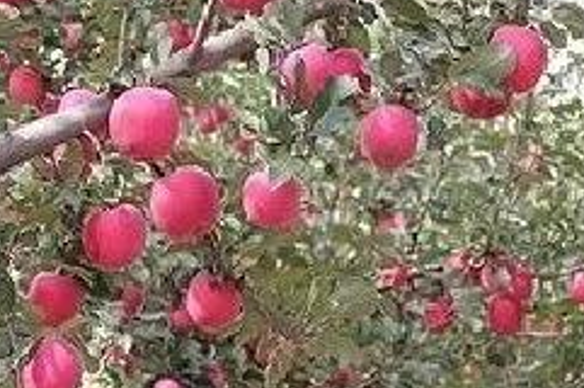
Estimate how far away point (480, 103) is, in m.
2.594
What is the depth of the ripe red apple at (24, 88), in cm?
344.1
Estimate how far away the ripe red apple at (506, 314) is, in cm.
536.3
